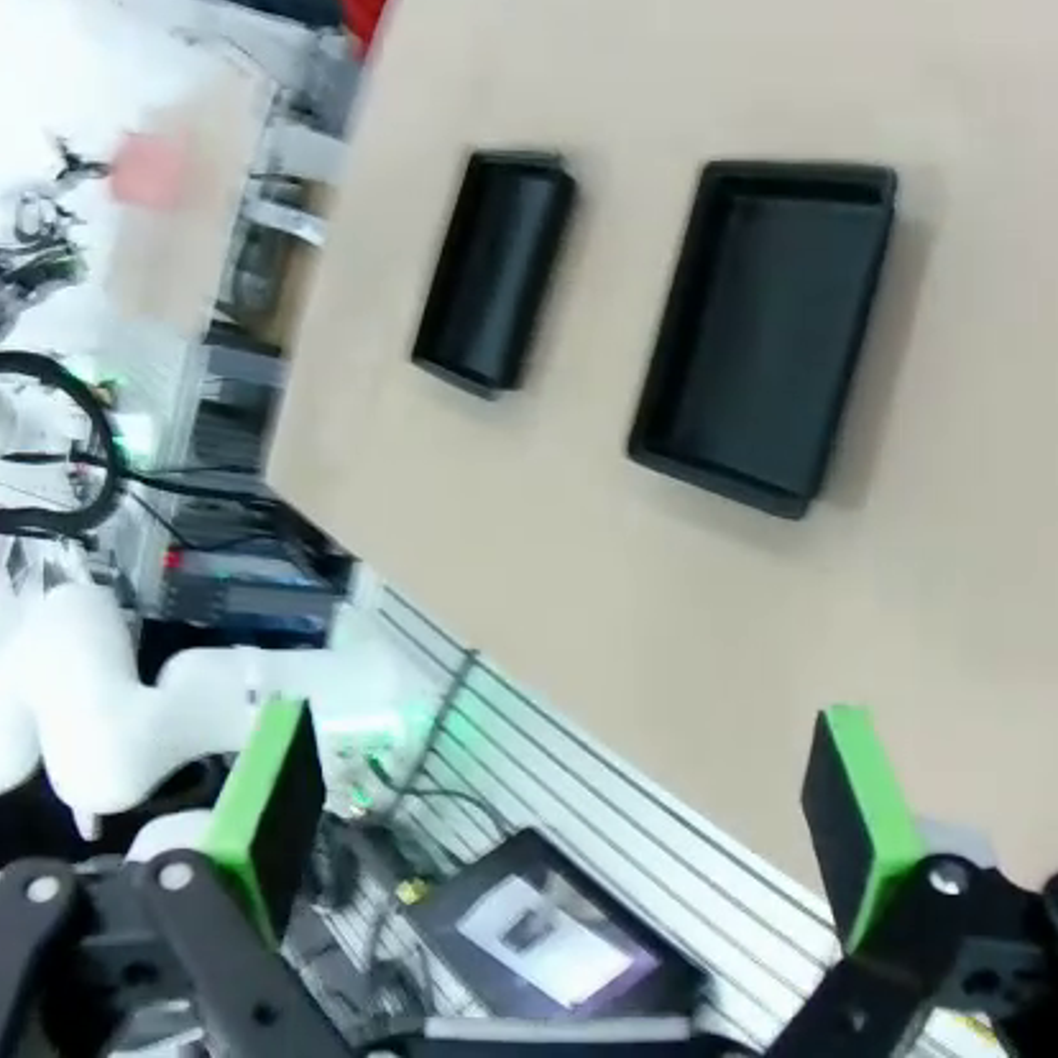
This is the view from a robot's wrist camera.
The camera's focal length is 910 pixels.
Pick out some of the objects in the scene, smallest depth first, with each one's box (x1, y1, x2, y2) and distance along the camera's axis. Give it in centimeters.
1. black rectangular tray: [629, 161, 897, 519], 51.8 cm
2. black rectangular tray: [411, 151, 575, 399], 73.7 cm

